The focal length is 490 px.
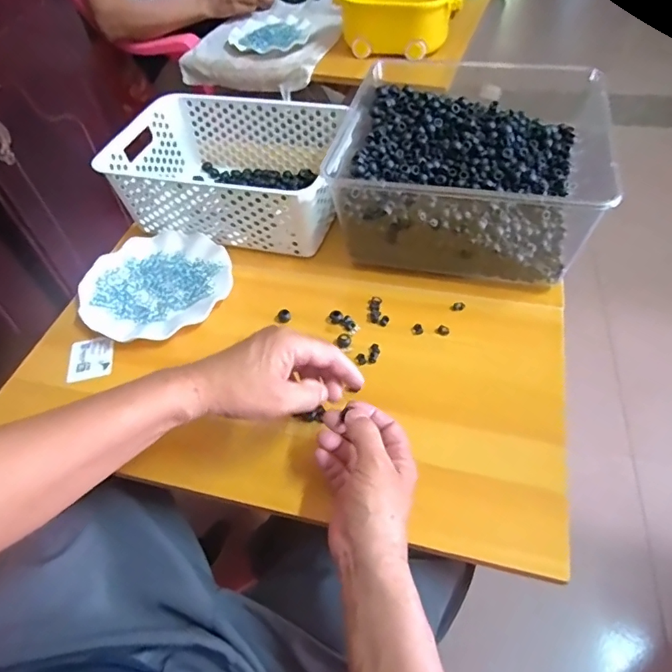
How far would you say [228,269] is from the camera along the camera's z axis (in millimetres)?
620

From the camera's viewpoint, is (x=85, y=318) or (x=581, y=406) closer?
(x=85, y=318)

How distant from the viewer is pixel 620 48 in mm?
2249

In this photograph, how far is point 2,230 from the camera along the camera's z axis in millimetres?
834

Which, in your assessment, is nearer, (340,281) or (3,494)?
(3,494)

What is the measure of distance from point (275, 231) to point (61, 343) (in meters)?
0.30

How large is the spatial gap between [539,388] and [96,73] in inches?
60.00

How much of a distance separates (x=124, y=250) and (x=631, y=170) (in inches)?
59.73

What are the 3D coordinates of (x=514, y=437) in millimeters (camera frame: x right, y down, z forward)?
(173, 99, 475)

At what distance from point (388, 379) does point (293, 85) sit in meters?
0.74

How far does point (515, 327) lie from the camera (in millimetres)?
559

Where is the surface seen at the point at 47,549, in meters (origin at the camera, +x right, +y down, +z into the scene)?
(-0.286, 0.212, 0.487)

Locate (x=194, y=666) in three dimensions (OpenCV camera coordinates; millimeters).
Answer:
(-121, 283, 419)

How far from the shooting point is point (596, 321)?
105.0 cm

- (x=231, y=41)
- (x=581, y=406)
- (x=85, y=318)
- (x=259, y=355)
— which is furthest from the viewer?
(x=231, y=41)

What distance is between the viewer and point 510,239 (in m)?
0.57

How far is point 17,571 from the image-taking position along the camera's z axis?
47.2 centimetres

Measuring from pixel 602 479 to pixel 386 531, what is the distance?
2.268ft

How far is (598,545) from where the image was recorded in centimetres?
83.6

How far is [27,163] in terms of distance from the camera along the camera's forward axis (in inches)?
34.47

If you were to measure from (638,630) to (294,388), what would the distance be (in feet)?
2.53

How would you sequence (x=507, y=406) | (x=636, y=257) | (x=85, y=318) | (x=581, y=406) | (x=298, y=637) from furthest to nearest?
1. (x=636, y=257)
2. (x=581, y=406)
3. (x=85, y=318)
4. (x=507, y=406)
5. (x=298, y=637)

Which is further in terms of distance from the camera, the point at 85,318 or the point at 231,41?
the point at 231,41
